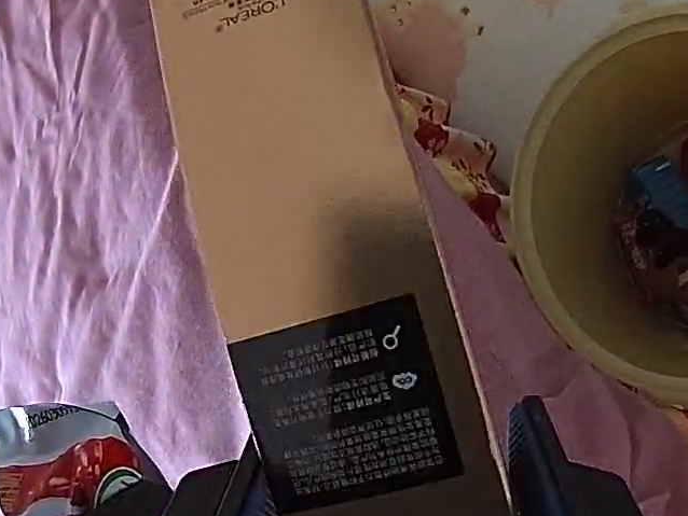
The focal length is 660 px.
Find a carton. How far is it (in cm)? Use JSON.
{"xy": [334, 301], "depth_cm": 9.8}
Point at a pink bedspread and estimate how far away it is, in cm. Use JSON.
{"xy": [11, 248], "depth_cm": 48.1}
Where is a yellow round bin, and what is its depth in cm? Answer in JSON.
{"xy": [663, 72], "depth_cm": 54.1}
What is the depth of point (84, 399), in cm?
40.4
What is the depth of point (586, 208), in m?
0.627
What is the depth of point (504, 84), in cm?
81.3
